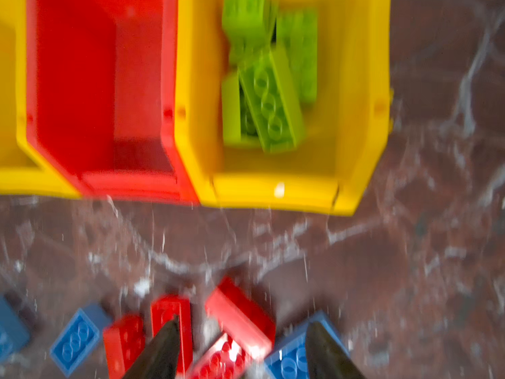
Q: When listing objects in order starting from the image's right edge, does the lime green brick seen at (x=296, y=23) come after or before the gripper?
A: before
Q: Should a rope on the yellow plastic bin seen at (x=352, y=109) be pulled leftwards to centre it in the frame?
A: yes
